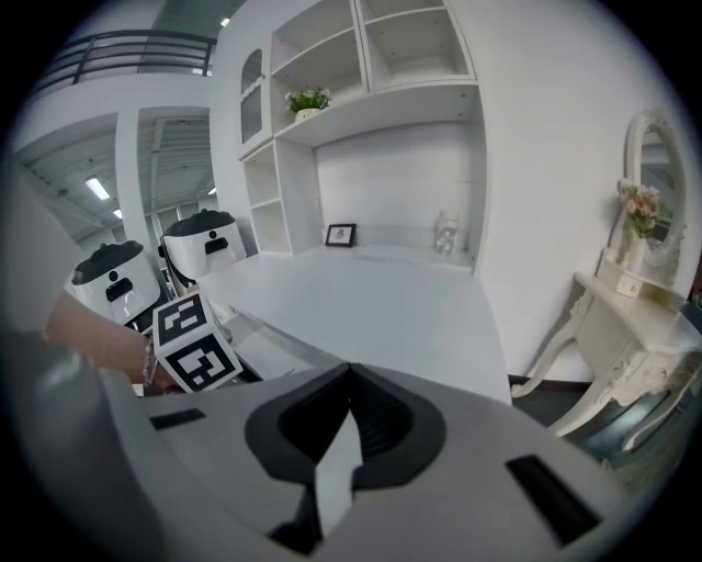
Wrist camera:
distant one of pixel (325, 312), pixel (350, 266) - pixel (350, 266)
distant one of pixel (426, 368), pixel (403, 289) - pixel (403, 289)
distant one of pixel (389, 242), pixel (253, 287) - pixel (389, 242)
